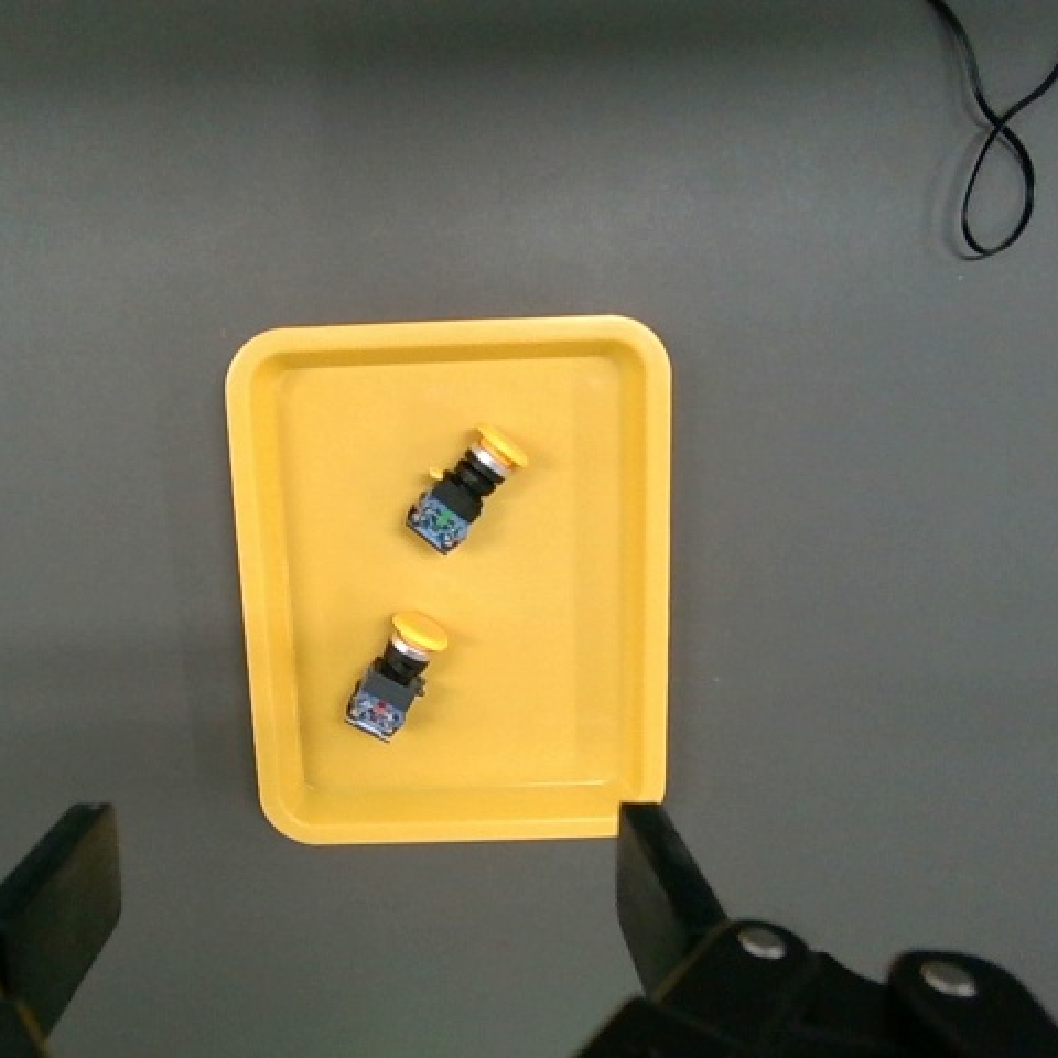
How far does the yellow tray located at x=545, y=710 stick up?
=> About 2.8 cm.
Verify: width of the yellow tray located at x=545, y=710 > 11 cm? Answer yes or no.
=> Yes.
